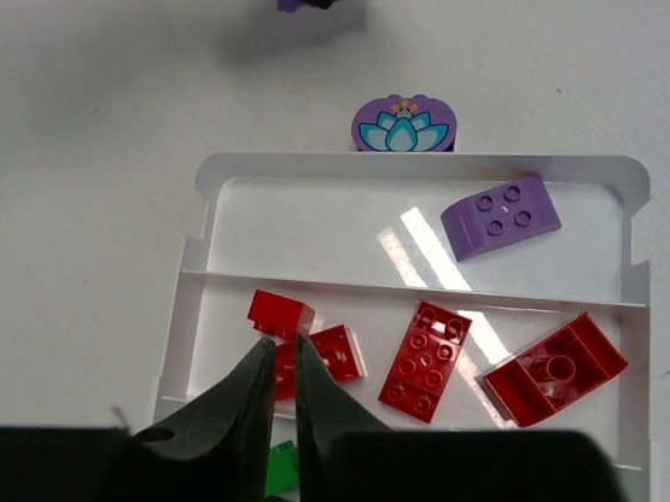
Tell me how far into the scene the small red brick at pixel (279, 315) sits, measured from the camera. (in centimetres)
About 28.0 centimetres

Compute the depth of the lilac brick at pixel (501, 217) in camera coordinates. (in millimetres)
About 272 millimetres

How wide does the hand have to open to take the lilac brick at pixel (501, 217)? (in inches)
About 1.4 inches

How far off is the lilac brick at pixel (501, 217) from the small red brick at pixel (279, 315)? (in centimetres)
About 14.1 centimetres

